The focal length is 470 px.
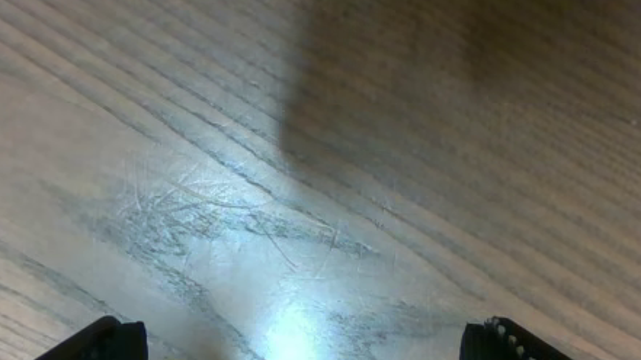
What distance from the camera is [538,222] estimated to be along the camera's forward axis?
0.552 feet

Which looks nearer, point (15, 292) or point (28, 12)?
point (28, 12)

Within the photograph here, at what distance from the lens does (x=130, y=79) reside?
0.534 feet

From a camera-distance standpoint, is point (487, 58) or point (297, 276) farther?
point (297, 276)

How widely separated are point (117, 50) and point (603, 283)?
0.192m

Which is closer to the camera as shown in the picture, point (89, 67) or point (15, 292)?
point (89, 67)

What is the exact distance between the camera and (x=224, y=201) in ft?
0.566

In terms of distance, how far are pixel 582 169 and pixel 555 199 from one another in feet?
0.043

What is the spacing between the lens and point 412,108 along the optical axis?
16.0cm

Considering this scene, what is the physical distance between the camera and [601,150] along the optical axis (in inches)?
6.33

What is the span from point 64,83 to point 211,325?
0.106 m

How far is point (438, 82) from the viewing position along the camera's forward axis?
15.8cm

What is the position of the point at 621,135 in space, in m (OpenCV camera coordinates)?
(0.100, -0.015, 0.159)

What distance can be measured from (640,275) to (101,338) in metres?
0.177

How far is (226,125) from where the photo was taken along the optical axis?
165 mm

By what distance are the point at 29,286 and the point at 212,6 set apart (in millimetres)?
134

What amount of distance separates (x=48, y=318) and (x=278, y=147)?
0.121m

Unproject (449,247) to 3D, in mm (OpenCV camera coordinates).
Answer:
(47, 24, 173)

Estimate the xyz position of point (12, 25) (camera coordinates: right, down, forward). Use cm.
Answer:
(-10.8, -5.4, 16.0)

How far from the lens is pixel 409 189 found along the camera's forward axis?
0.168 meters

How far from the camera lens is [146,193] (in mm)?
173
